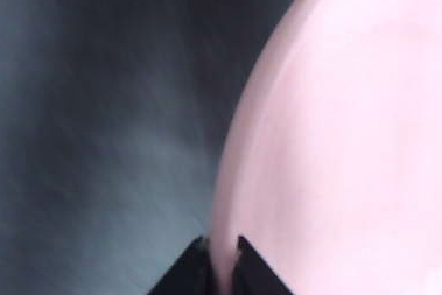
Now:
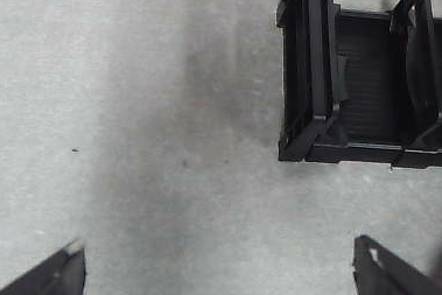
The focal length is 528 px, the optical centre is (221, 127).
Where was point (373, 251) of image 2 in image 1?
on the gripper
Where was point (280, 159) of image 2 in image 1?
out of view
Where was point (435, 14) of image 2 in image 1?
out of view
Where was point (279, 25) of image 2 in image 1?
out of view
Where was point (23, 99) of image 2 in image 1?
out of view
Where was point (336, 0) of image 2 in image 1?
out of view
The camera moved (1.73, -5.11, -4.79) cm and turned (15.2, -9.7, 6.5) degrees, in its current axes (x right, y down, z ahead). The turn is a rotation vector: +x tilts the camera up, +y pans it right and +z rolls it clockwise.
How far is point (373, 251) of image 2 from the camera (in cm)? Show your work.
Same point in image 1: it moves with the camera, so can't triangulate
Depth ≈ 11.1 cm
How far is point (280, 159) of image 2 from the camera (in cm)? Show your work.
Same point in image 1: out of view, so can't triangulate
Depth ≈ 36.5 cm
